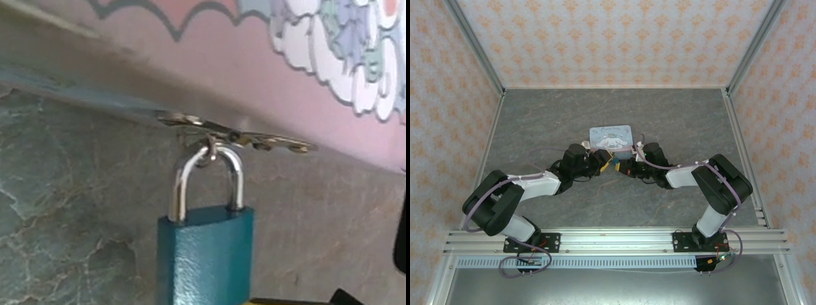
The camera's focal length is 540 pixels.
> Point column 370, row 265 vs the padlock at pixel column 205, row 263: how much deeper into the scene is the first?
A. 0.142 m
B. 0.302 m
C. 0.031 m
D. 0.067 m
B.
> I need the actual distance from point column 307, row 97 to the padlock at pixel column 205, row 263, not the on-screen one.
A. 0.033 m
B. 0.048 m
B.
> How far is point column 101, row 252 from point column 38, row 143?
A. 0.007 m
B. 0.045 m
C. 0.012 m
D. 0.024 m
B.
